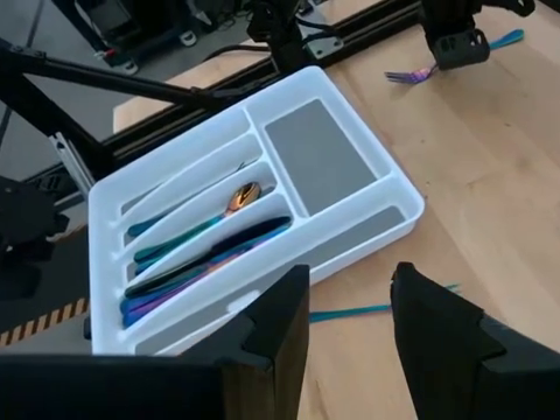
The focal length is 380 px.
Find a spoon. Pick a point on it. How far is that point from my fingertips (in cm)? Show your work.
Where the fingertips would meet: at (350, 277), depth ≈ 10.9 cm
Spoon: at (240, 197), depth ≈ 47.9 cm
Forward = object depth - fingertip depth = 47.9 - 10.9 = 37.0 cm
Right of the fingertips ≈ -10.2 cm
Down from the fingertips ≈ -3.7 cm
Distance = √(forward² + right² + down²) = √(37.0² + (-10.2)² + (-3.7)²) = 38.6 cm
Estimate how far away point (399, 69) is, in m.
0.56
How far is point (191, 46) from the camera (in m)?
2.51
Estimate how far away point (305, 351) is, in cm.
9.1
